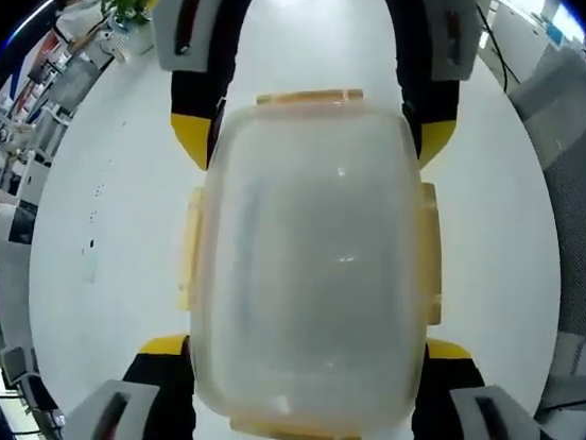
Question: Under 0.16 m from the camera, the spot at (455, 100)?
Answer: Yes.

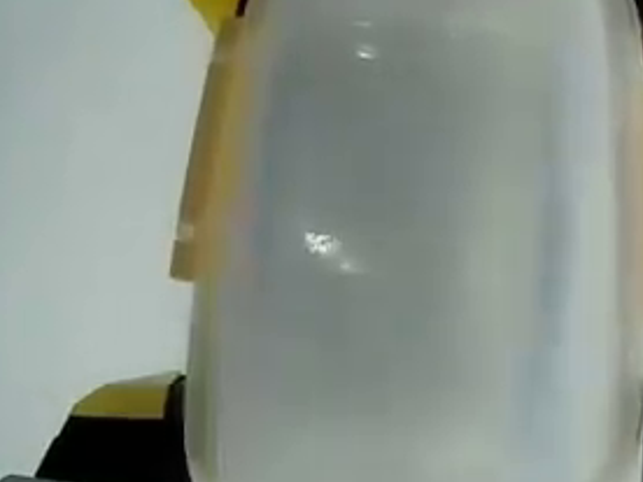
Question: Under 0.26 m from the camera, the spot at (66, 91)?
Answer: Yes.

